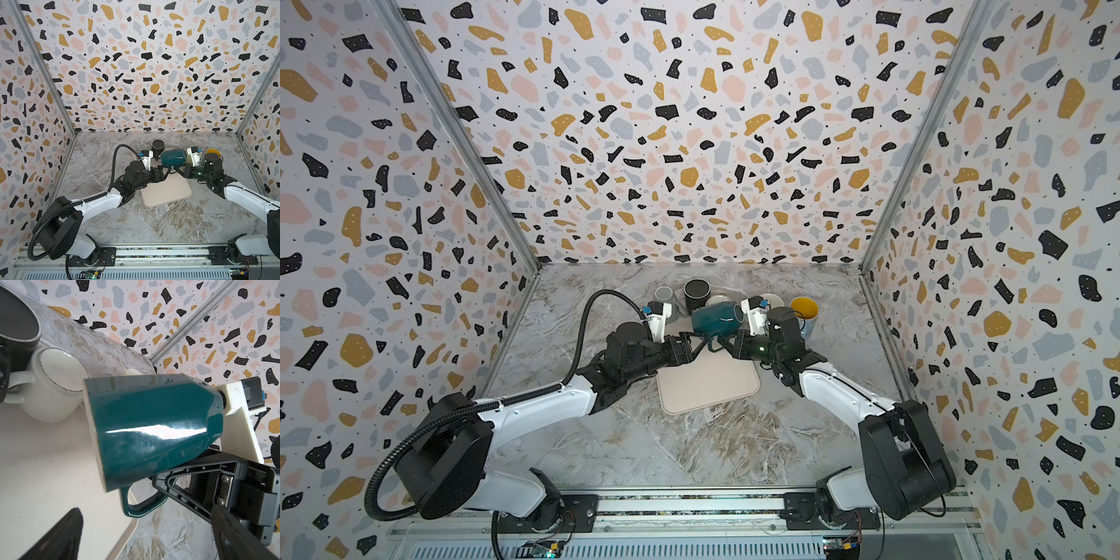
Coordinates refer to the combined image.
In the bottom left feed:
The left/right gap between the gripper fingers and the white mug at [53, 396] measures 0.124 m left.
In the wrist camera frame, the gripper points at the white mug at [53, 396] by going up.
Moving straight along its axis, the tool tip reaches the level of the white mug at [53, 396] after 0.137 m.
